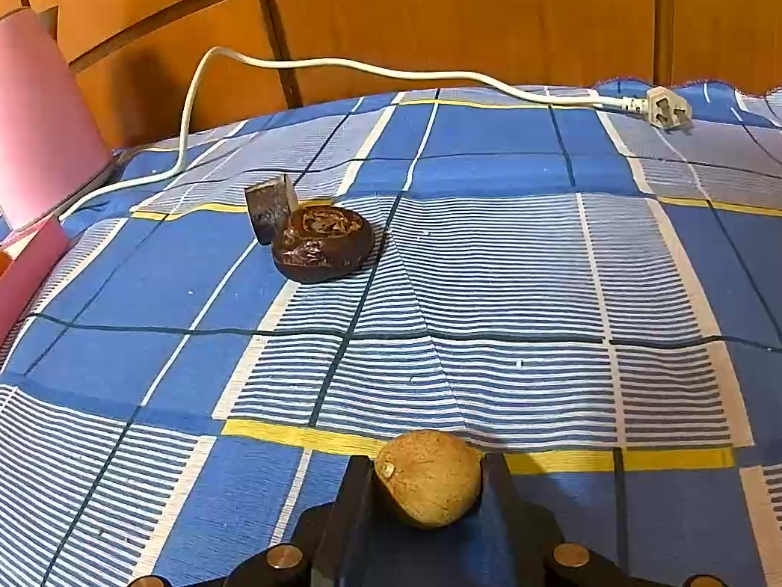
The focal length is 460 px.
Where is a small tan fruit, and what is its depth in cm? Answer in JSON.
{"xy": [428, 470], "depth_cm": 10.6}
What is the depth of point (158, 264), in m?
0.23
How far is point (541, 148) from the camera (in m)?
0.27
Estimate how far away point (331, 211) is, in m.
0.20
